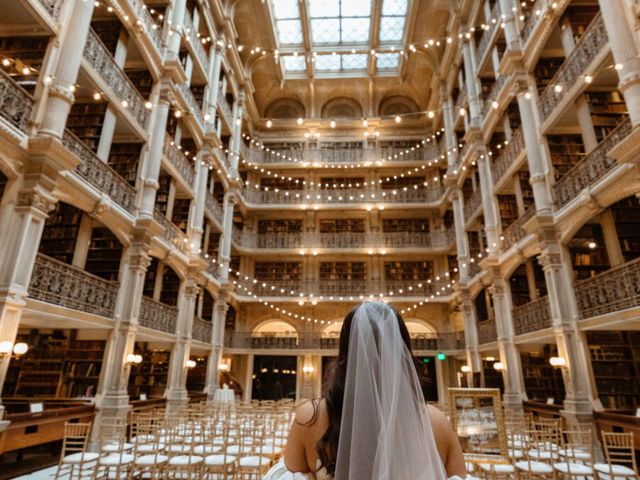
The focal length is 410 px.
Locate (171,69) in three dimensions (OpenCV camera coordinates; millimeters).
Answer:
(-3832, -4427, 10781)

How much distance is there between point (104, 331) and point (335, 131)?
15284 mm

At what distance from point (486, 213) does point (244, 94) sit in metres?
12.0

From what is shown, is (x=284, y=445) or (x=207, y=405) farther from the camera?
(x=207, y=405)

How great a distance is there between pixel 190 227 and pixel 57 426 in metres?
7.01

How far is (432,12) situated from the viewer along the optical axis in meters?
16.6

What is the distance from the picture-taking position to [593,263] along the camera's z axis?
915cm

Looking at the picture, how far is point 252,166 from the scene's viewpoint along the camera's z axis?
19.6 m

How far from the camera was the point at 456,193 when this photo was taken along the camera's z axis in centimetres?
1629

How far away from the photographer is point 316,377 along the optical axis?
17650 millimetres

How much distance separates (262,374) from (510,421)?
44.8 ft

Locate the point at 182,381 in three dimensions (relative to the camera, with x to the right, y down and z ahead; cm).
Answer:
(-383, 395, 1160)

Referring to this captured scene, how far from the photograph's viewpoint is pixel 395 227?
1967 cm

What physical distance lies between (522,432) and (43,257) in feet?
25.5

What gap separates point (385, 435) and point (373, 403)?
122 mm

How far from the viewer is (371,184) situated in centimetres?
1984

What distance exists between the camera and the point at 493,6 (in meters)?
13.0

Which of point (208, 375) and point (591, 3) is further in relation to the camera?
point (208, 375)

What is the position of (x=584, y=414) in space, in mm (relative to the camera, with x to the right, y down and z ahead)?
(4906, 3247, 7380)

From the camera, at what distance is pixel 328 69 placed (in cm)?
2064

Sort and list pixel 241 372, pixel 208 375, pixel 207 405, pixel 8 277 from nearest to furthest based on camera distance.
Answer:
pixel 8 277 < pixel 207 405 < pixel 208 375 < pixel 241 372

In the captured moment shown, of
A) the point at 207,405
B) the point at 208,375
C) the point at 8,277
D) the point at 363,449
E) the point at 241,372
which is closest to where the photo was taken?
the point at 363,449
